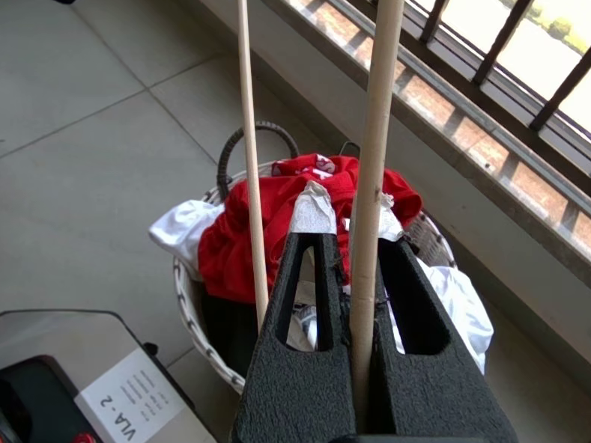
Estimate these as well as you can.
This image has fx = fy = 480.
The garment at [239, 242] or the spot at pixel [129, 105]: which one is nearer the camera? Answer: garment at [239, 242]
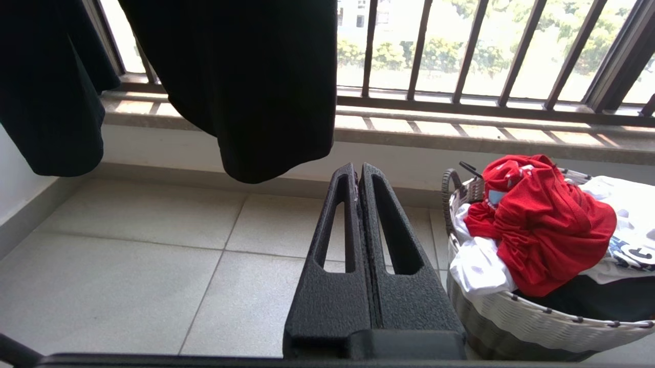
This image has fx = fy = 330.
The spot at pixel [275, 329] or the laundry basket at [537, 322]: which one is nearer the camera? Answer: laundry basket at [537, 322]
